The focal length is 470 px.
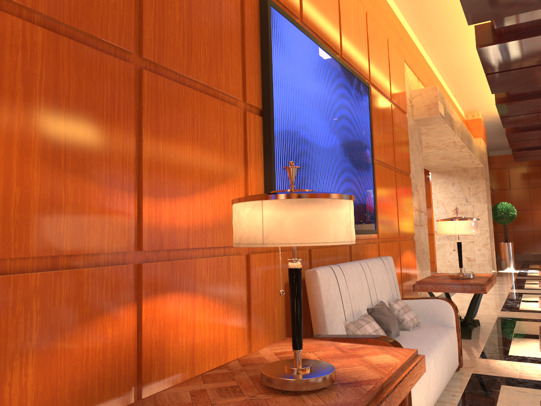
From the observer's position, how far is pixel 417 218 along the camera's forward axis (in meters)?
6.39

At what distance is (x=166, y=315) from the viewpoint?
1951 mm

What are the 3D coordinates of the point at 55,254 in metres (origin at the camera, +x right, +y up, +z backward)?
(-0.70, -0.23, -1.53)

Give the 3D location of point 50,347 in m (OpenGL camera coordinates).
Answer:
(-0.70, -0.52, -1.48)

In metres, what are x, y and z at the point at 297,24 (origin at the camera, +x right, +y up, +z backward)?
(0.19, 1.09, -3.19)

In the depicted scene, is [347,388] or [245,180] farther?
[245,180]

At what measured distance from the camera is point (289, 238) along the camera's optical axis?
1517 millimetres

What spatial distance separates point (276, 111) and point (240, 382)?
162 cm

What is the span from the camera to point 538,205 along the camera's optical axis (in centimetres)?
1713

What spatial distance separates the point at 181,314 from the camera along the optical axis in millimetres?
2031

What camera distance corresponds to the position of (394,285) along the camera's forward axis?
3.87 metres

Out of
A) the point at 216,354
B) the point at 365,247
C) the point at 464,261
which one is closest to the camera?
the point at 216,354

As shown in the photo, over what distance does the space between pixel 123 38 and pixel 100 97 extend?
0.29 m

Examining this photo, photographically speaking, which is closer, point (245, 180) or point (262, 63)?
point (245, 180)

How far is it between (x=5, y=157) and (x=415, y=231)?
18.3ft

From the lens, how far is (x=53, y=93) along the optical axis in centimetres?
157

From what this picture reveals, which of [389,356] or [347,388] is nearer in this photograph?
[347,388]

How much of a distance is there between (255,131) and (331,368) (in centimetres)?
144

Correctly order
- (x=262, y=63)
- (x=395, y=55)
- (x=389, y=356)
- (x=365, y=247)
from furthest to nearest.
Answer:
1. (x=395, y=55)
2. (x=365, y=247)
3. (x=262, y=63)
4. (x=389, y=356)

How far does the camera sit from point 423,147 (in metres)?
8.89

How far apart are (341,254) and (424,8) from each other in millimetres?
4285

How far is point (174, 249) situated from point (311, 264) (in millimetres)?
1393

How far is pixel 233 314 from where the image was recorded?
7.76 feet
